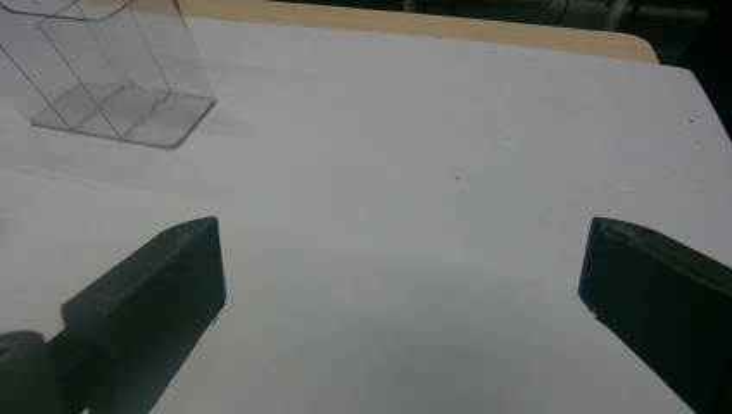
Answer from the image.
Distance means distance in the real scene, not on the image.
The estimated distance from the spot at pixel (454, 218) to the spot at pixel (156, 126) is 22 centimeters.
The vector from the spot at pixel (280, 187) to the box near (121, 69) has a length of 13 centimeters.
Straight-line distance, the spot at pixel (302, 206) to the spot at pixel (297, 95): 11 centimeters.
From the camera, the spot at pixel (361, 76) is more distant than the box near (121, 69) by 6 centimeters.
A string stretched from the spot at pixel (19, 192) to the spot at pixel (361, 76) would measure 24 centimeters.
